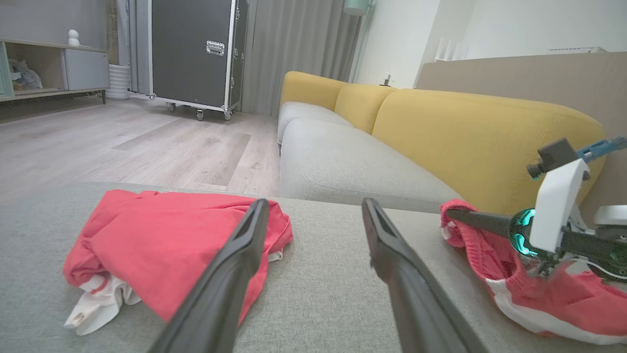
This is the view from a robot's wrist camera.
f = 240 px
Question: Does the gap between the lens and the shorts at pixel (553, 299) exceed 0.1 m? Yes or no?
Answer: yes

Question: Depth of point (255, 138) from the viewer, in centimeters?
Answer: 221.1

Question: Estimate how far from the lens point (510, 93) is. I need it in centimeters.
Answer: 105.7

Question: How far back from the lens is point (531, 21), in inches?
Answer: 48.7

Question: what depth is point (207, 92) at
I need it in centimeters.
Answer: 229.2

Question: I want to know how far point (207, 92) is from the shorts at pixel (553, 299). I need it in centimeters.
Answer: 263.7

